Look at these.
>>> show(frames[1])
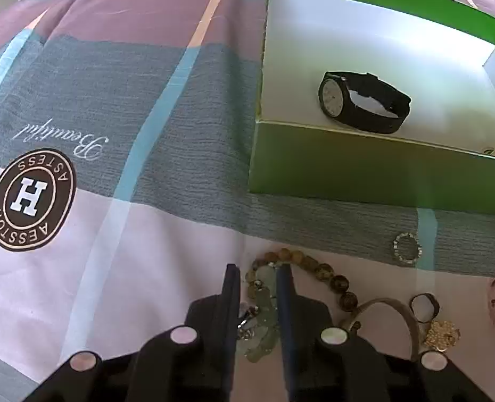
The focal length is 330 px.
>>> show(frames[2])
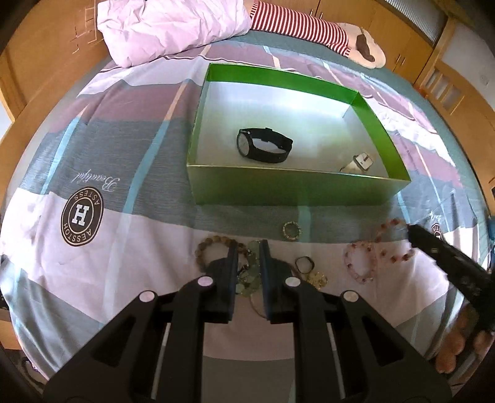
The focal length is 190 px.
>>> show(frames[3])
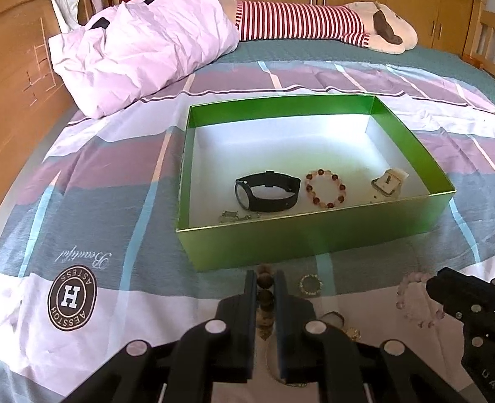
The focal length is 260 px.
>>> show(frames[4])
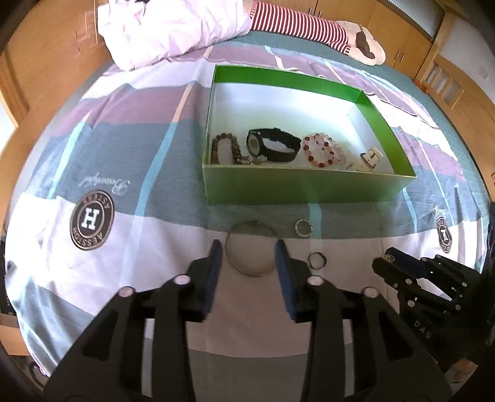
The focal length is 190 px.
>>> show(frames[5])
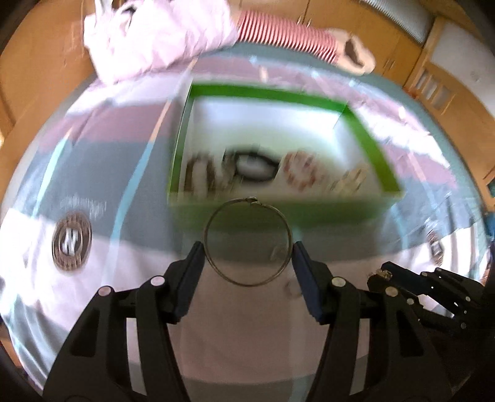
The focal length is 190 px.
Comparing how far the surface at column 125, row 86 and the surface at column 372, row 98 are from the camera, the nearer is the surface at column 125, row 86.
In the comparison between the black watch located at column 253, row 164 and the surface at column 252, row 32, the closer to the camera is the black watch located at column 253, row 164.
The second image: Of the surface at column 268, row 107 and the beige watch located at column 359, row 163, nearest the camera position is the beige watch located at column 359, row 163.
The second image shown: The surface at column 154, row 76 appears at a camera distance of 0.321 m.
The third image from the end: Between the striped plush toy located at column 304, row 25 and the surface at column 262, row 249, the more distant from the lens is the striped plush toy located at column 304, row 25.
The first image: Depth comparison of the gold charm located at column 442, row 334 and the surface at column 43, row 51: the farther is the surface at column 43, row 51.
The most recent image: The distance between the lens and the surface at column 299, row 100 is 0.281 m.
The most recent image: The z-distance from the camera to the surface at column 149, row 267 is 0.164 m.
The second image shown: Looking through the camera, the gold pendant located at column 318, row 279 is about 0.180 m away.
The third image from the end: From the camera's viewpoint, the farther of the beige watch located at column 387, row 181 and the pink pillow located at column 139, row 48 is the pink pillow.
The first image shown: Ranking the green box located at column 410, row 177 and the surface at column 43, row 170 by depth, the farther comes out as the surface at column 43, row 170.
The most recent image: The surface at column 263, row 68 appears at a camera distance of 0.465 m.
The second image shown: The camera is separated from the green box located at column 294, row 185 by 0.176 m.
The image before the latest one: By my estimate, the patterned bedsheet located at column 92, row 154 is 0.217 m from the camera.
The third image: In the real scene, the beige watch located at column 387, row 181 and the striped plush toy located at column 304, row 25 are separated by 0.864 m, point to point.
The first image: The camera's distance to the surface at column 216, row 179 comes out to 0.207 m.
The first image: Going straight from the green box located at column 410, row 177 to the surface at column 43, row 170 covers 0.244 m.
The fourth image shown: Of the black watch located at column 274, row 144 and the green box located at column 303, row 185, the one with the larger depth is the black watch.
